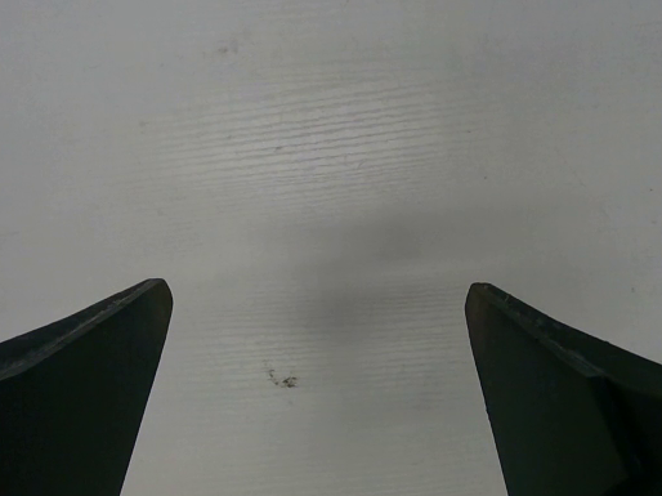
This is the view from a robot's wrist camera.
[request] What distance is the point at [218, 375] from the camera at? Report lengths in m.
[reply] About 0.285 m
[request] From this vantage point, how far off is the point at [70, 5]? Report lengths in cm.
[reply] About 26.7 cm
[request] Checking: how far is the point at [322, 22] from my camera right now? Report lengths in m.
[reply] About 0.263 m
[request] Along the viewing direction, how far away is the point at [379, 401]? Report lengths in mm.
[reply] About 283 mm
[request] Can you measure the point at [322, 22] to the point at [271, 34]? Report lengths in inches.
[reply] About 1.1 in
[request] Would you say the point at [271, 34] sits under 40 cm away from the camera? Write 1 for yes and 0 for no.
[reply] 1
